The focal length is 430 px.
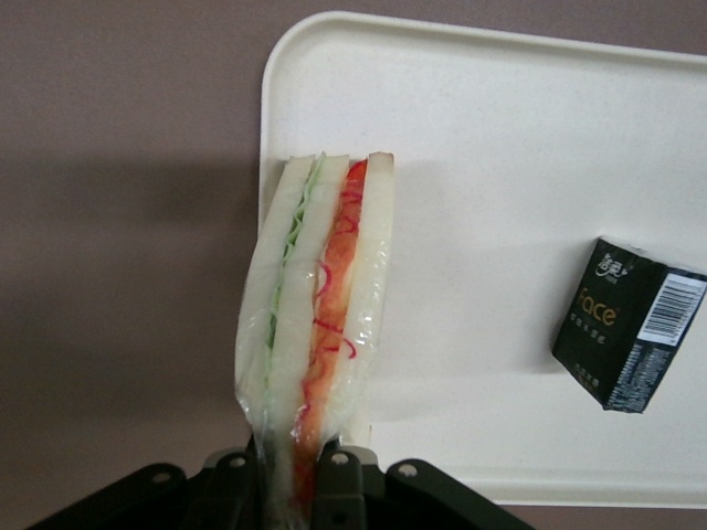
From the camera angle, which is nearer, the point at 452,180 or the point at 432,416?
the point at 452,180

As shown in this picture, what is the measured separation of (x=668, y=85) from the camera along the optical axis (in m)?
0.21

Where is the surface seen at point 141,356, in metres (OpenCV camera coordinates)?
(-0.122, 0.049, 0.242)

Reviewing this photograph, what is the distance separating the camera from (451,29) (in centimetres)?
19.4

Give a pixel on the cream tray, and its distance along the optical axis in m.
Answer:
[497,134], 0.213 m

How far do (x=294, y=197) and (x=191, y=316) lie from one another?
118 mm

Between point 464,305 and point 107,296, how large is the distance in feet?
0.64

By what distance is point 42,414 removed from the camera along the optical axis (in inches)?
9.84

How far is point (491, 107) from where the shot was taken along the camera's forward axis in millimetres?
209

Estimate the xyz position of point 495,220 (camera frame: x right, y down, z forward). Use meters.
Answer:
(0.074, -0.027, 0.227)

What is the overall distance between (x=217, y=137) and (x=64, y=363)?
156 millimetres

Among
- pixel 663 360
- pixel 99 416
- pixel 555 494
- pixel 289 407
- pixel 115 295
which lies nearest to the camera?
pixel 289 407

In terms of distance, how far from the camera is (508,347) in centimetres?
25.2

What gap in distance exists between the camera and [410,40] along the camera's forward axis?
0.20 metres

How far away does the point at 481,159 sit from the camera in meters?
0.22

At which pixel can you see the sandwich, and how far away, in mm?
[315,320], 127 mm

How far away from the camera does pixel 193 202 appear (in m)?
0.22

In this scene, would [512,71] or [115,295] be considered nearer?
[512,71]

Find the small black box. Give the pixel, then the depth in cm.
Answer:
(632, 325), 19.3 cm

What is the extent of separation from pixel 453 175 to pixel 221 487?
0.577 feet
